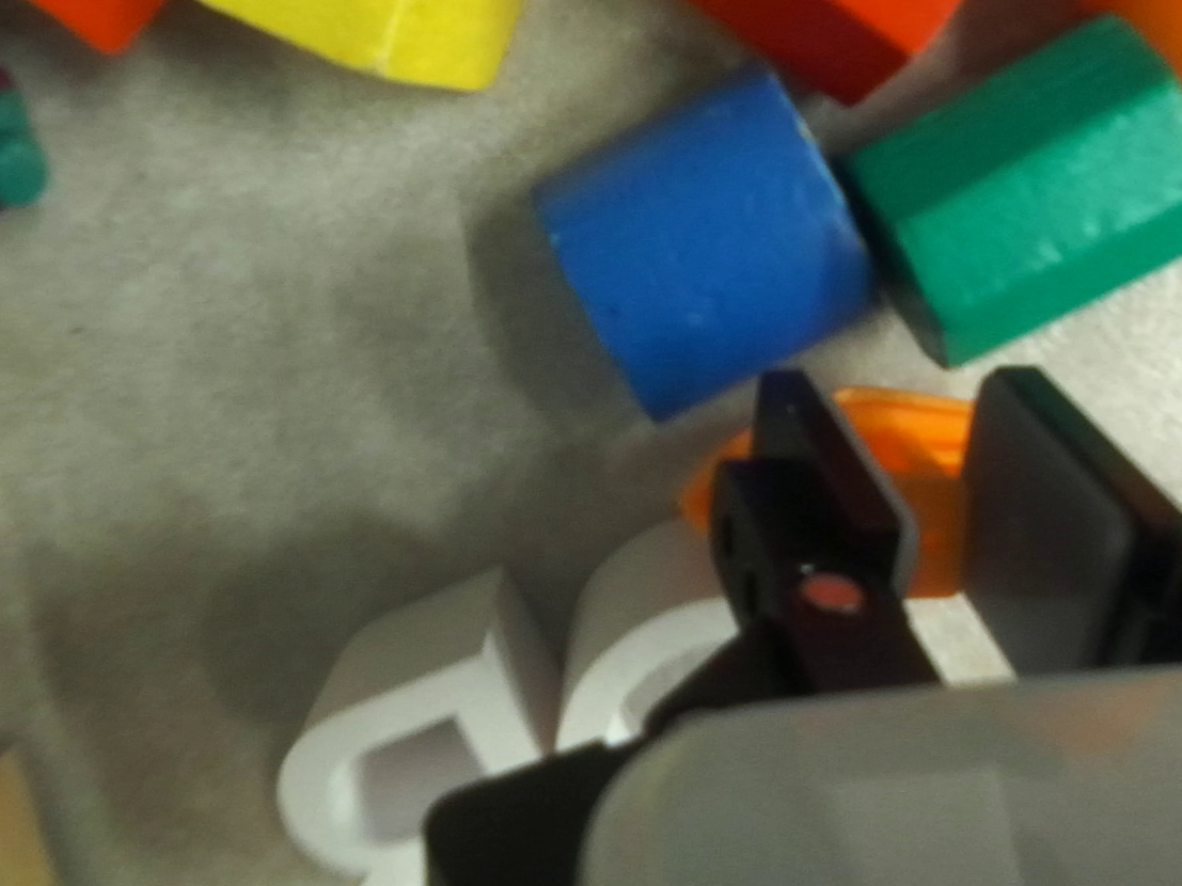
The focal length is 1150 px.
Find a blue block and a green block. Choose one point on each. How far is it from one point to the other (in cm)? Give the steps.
Blue block: pixel (710, 249), depth ≈ 16.6 cm
Green block: pixel (1050, 186), depth ≈ 15.5 cm
Offset in the image plane ≈ 4.5 cm
Depth offset = 16.6 - 15.5 = 1.1 cm
Distance = √(offset in the image plane² + depth offset²) = √(4.5² + 1.1²) = 4.6 cm
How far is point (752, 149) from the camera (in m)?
0.164
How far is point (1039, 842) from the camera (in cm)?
7.1
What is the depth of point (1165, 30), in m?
0.156
